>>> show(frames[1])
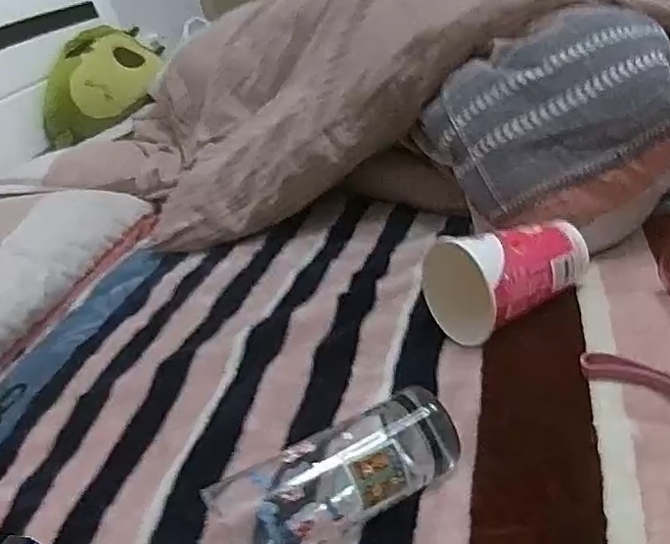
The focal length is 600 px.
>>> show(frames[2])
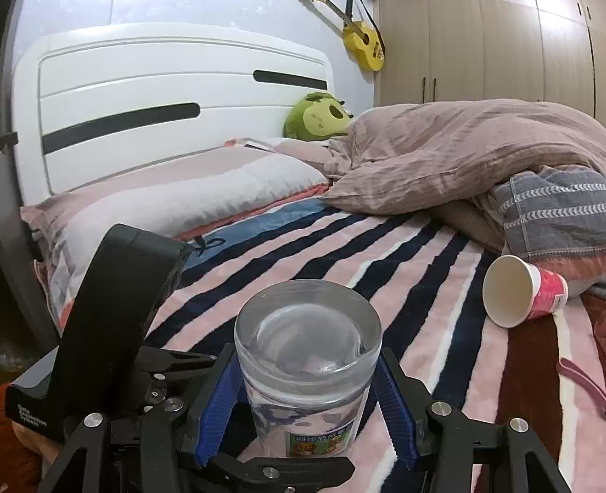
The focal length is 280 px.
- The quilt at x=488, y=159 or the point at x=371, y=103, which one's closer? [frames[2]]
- the quilt at x=488, y=159
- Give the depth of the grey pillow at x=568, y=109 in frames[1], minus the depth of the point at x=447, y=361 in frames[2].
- 26.4 cm
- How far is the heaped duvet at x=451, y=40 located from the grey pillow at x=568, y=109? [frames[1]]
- 16.3 cm
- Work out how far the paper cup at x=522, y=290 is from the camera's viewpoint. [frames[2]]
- 23.7 cm
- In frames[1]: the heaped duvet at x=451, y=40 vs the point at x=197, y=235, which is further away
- the point at x=197, y=235
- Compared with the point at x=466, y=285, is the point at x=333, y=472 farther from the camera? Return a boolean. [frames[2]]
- false
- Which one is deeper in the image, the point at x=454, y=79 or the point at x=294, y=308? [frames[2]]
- the point at x=454, y=79
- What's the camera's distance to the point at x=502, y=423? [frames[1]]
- 36.5 cm
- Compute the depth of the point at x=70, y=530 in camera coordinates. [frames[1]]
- 35.8 cm
